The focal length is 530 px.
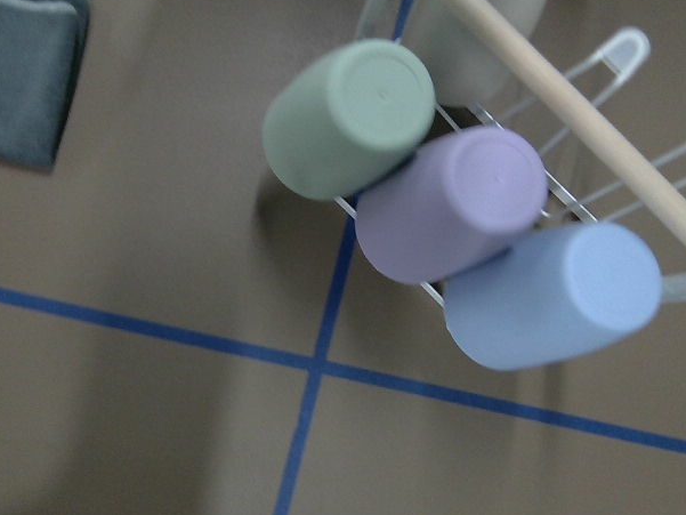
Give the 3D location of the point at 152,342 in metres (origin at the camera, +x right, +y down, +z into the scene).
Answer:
(-0.133, 0.059, 0.367)

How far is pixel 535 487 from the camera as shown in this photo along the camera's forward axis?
1.272 ft

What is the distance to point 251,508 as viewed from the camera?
362 millimetres

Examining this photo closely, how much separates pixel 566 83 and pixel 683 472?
0.332 m

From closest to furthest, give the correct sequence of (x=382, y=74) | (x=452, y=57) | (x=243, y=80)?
(x=382, y=74) < (x=452, y=57) < (x=243, y=80)

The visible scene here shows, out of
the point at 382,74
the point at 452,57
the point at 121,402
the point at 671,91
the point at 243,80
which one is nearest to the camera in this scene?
the point at 382,74

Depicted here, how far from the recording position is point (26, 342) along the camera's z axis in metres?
0.357

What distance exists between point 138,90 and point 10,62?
0.282ft

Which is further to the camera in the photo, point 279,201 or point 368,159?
point 279,201

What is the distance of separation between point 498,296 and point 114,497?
28.3cm

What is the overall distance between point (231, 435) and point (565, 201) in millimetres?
306

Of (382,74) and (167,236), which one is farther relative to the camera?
(167,236)

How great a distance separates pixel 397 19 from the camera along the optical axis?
16.39 inches

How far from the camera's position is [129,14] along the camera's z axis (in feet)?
1.285

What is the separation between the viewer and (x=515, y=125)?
41.6cm

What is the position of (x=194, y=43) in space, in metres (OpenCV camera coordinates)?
(-0.111, -0.160, 0.395)

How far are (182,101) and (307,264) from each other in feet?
0.499

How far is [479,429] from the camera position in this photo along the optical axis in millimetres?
387

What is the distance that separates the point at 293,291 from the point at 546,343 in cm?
18.2

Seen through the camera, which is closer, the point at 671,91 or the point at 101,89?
the point at 101,89

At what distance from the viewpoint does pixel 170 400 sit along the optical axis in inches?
14.34

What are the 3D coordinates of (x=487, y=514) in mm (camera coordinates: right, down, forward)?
(104, 185, 381)

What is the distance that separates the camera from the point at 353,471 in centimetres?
37.3
